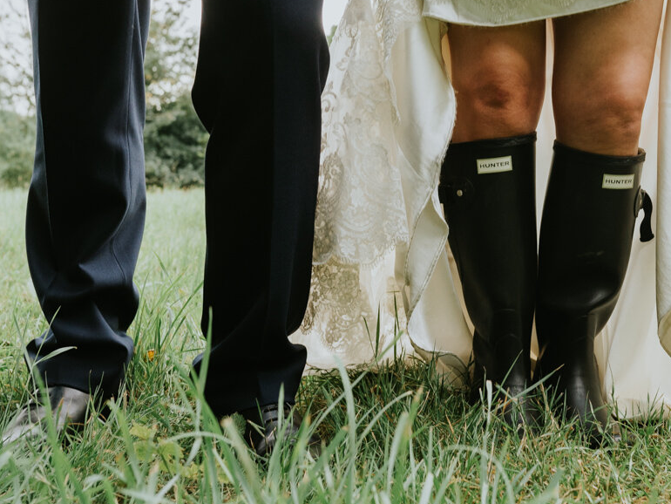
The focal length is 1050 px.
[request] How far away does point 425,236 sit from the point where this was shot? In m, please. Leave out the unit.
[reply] 1.528
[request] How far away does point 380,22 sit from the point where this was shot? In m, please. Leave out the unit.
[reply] 1.565
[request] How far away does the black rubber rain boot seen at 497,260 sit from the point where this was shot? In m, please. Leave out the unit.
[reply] 1.506
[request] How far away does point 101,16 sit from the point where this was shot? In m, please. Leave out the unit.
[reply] 1.410
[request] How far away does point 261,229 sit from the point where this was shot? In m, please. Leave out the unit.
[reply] 1.342
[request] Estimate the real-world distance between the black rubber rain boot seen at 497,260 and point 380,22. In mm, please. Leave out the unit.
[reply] 391
